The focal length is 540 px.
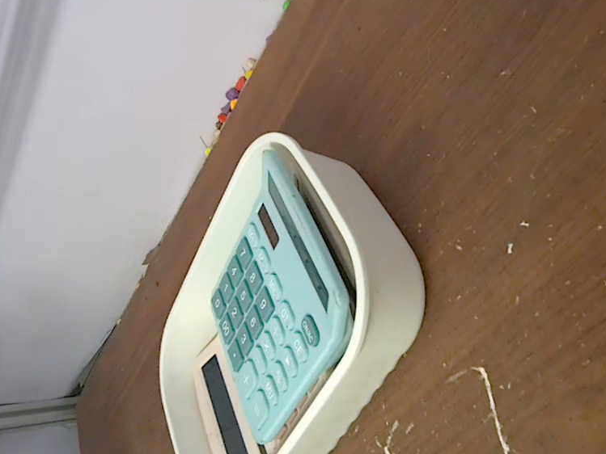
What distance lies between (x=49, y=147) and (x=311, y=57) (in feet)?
0.918

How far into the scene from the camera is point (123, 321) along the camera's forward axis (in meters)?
0.723

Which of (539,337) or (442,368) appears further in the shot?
(442,368)

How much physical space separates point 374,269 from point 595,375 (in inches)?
4.46

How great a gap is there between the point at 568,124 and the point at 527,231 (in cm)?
5.3

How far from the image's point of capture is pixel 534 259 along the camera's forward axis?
0.267 metres

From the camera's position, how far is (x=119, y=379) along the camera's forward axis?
711 mm

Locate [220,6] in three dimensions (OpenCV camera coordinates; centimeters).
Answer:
(-7.0, -18.1, 48.2)

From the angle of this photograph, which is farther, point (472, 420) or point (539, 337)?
point (472, 420)

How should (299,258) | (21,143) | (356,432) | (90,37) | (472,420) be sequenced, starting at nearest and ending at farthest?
1. (472,420)
2. (299,258)
3. (356,432)
4. (90,37)
5. (21,143)

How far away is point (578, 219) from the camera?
9.89 inches

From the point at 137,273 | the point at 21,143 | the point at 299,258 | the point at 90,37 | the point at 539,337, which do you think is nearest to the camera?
the point at 539,337

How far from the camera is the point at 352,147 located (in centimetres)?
38.5

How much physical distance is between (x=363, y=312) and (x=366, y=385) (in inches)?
2.74

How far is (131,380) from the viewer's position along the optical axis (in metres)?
0.681

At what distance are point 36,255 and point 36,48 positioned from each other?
0.833ft

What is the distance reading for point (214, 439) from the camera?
42.4 cm

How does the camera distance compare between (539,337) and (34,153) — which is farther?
(34,153)

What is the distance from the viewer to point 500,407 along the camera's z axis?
10.93 inches

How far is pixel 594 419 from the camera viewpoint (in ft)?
0.785

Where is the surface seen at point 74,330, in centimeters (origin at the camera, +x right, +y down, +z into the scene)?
(-30.4, 12.9, 76.4)

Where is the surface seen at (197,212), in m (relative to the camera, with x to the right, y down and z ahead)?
(-0.106, -0.015, 0.575)

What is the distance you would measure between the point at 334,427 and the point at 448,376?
0.080 m
